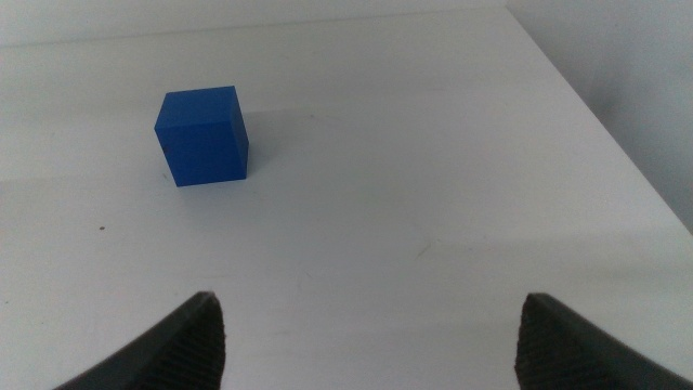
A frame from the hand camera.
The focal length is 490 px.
- Which way is the blue cube from the fingertips, left or right, and how far?
- left 0.110 metres
- How far in front of the end effector tip, along its axis, is the blue cube?
- about 0.232 metres
